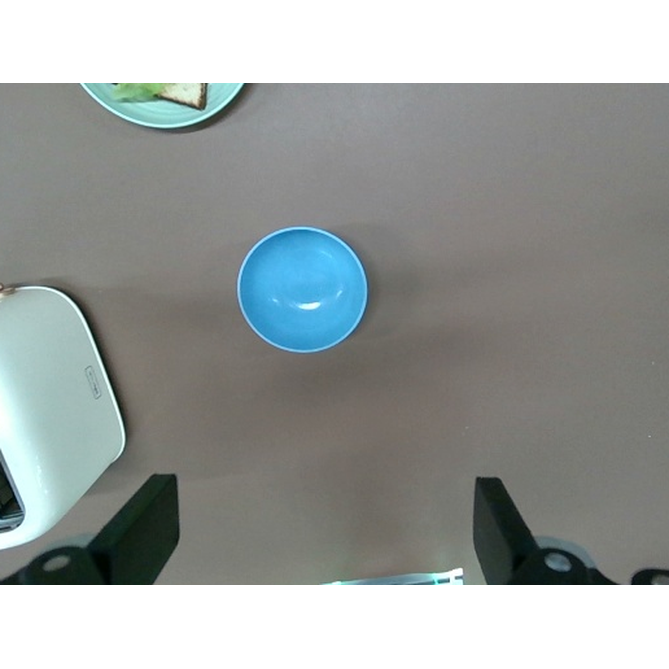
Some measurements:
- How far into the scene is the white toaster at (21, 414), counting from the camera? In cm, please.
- Roughly 44.8 cm
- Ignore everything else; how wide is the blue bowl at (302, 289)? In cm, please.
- Roughly 13.7 cm
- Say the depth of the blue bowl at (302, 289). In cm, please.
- Roughly 56.4 cm
